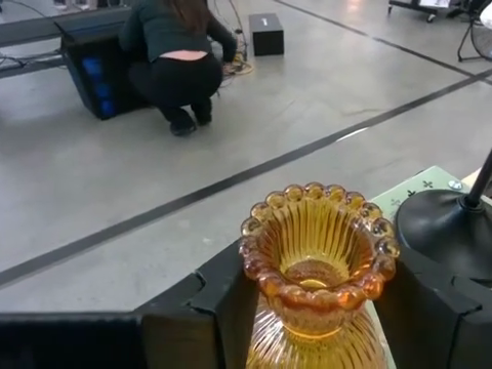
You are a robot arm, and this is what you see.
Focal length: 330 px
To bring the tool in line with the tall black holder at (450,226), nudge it right.
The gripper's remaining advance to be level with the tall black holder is six centimetres.
